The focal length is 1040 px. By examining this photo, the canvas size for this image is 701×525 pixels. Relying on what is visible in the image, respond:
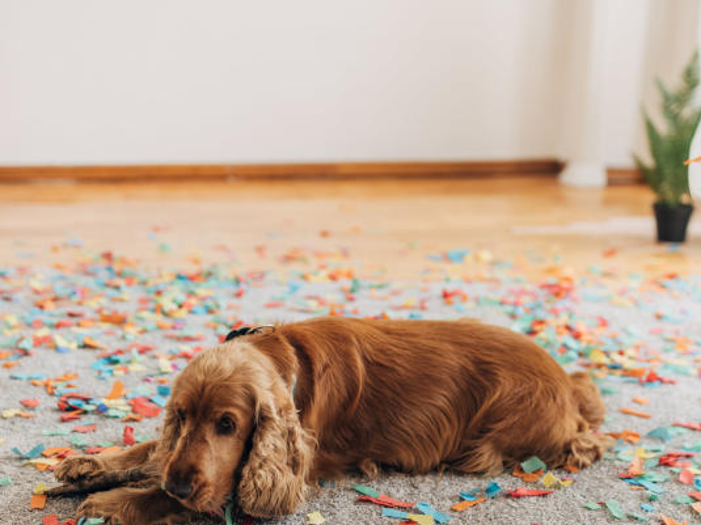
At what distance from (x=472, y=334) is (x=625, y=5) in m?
3.17

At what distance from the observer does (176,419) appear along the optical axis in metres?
1.67

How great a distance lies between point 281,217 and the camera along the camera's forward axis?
161 inches

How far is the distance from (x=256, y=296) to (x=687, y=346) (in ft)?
3.93

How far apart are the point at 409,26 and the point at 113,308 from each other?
243cm

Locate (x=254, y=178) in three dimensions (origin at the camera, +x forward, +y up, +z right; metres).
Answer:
(4.81, 0.39, -0.44)

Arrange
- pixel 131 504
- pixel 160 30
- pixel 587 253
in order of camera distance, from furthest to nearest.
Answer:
pixel 160 30, pixel 587 253, pixel 131 504

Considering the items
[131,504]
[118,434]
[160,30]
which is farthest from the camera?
[160,30]

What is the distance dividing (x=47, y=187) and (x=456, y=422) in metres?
3.05

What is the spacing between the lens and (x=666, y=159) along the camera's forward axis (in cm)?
372

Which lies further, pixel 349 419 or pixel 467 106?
pixel 467 106

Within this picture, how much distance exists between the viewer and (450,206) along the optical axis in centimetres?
436

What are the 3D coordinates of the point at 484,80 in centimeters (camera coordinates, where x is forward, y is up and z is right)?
(491, 86, 63)

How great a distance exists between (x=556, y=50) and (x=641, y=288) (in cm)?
200

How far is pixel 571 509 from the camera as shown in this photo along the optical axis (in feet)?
5.98

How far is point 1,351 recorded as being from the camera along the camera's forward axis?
8.26 feet

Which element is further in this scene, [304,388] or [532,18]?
[532,18]

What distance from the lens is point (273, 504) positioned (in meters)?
1.70

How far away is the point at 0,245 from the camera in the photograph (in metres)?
3.55

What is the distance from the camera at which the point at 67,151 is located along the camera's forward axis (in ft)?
15.2

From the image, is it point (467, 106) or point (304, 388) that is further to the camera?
point (467, 106)

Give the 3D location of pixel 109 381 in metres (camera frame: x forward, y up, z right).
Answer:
(2.36, -0.27, -0.55)

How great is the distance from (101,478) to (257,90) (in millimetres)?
3144
